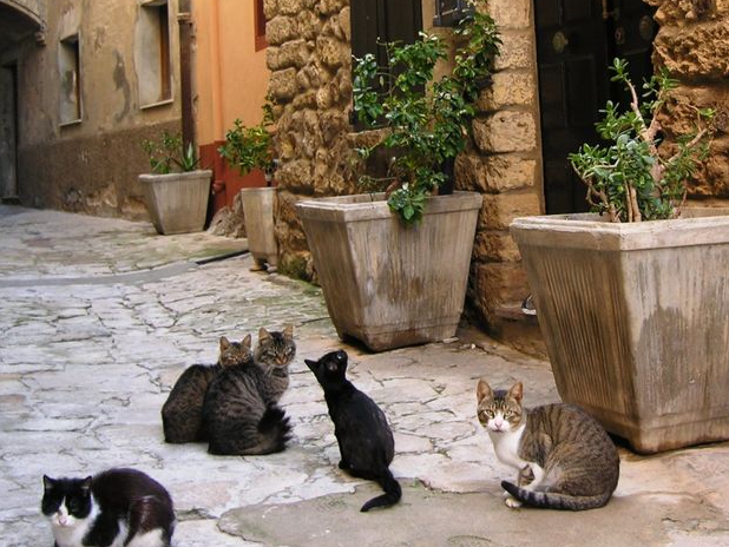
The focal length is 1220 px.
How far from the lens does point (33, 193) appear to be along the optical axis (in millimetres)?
19881

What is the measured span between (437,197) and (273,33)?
3.16 metres

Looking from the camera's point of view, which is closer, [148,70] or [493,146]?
[493,146]

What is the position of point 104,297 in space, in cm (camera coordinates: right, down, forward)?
(-180, 17, 850)

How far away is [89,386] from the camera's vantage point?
5632 millimetres

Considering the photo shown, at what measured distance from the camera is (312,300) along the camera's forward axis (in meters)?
7.74

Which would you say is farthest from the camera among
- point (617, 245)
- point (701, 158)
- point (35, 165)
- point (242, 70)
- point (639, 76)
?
point (35, 165)

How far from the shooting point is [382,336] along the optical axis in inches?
239

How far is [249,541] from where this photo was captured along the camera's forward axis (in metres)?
3.41

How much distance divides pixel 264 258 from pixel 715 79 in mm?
5139

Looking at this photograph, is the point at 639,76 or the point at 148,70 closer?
the point at 639,76

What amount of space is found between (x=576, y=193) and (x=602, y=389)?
6.49 ft

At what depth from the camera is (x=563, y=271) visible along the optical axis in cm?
401

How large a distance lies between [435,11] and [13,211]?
45.1 ft

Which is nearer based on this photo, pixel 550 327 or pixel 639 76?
pixel 550 327

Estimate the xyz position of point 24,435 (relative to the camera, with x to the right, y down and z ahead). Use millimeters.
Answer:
(-1305, 622, 4700)

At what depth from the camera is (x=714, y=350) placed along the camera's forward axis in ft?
12.7

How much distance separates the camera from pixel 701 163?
14.7ft

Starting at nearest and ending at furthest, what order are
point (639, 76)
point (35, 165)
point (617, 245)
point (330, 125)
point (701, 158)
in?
point (617, 245), point (701, 158), point (639, 76), point (330, 125), point (35, 165)

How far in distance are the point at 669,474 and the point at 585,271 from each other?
0.69m

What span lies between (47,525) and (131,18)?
11946mm

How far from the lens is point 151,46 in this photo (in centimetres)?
1445

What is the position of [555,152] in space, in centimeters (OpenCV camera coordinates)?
(93, -59, 594)
